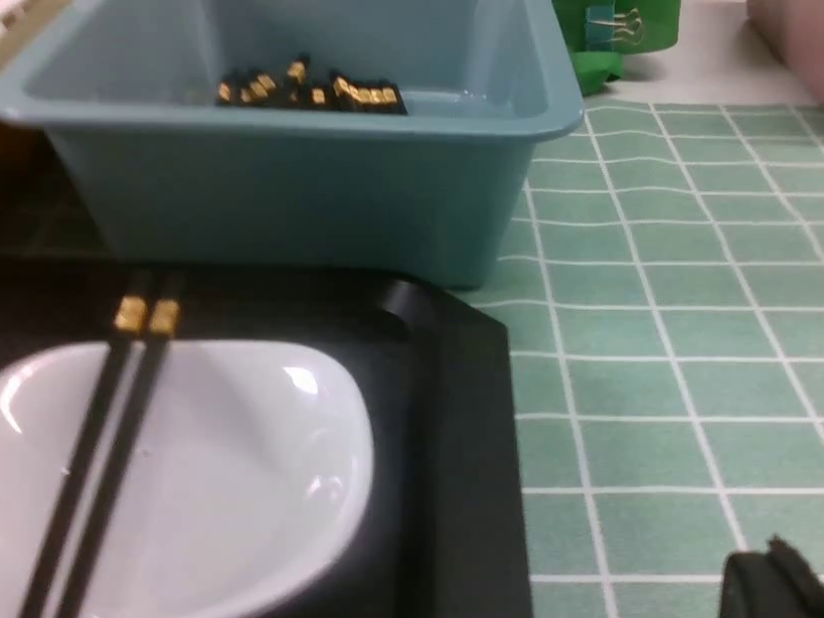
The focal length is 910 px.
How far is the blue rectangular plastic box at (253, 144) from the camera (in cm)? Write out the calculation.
Actual span ≈ 18.1 cm
Edges: (52, 144), (536, 144)
Span in the image = 536 - 52 = 484 px
Distance from the camera = focal length × actual span / span in the image = 910 × 18.1 / 484 = 34.0 cm
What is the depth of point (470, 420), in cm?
30.9
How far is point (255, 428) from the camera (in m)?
0.310
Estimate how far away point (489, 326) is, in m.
0.349
